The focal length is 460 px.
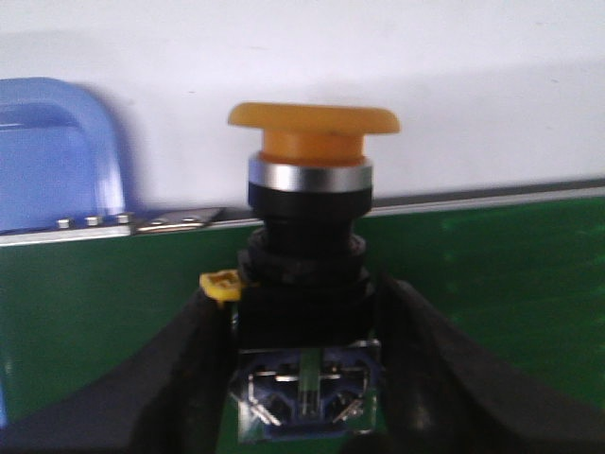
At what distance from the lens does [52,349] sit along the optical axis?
0.224 metres

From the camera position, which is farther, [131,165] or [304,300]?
[131,165]

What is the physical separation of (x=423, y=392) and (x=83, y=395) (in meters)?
0.060

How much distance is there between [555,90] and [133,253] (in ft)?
0.865

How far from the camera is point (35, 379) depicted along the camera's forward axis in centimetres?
22.5

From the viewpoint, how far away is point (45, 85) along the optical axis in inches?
9.80

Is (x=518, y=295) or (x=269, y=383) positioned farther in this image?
(x=518, y=295)

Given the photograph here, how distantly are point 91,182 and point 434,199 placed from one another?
208 mm

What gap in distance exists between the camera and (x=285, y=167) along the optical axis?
99 mm

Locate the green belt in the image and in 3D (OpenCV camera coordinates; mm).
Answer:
(492, 274), at (93, 34, 231)

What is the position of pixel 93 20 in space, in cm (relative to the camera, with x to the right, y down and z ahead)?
(-12.4, -10.9, 27.6)

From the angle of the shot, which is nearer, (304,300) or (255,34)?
(304,300)

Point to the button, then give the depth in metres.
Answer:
[314, 119], 0.096 metres

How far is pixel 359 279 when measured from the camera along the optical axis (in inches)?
4.31

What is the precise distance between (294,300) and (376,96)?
20.9 centimetres

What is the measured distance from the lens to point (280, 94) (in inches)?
11.20

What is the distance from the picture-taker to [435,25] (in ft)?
0.931

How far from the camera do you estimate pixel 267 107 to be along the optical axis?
0.097 meters

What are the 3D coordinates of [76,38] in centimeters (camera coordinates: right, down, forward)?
(-13.4, -9.9, 27.6)

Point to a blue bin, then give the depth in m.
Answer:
(52,156), 0.276 m
